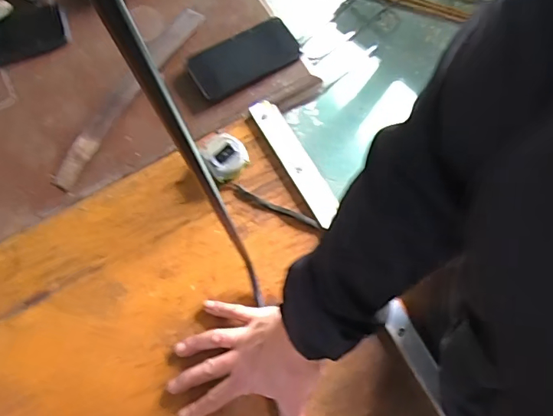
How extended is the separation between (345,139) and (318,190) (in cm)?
98.1

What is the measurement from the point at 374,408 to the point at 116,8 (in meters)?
0.539

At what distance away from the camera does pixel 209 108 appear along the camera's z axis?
70.3cm

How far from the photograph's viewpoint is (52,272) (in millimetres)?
625

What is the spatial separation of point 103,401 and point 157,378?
0.223 ft

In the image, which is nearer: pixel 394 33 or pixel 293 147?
pixel 293 147

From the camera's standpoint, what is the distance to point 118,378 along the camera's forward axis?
0.582 meters

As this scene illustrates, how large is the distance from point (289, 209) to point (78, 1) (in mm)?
478

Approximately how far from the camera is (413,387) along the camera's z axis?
58.0 centimetres

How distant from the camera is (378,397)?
0.578 meters

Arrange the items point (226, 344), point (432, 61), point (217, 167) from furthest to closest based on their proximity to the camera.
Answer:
point (432, 61) → point (217, 167) → point (226, 344)

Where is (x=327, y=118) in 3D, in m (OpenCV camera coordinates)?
(0.165, -0.289, 1.552)

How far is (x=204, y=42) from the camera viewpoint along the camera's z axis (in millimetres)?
735

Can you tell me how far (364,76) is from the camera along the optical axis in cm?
159.7

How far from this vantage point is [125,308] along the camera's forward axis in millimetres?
609

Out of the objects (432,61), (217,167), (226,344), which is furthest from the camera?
(432,61)

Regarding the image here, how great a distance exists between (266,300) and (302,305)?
7.21 inches

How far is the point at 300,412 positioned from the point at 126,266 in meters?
0.285

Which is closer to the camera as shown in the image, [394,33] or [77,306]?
[77,306]

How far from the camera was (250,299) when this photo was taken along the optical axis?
0.607 meters

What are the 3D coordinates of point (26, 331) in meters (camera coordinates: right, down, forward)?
(-0.314, 0.155, 0.602)

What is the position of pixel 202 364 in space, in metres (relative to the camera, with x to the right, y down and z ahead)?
(-0.087, 0.183, 0.564)
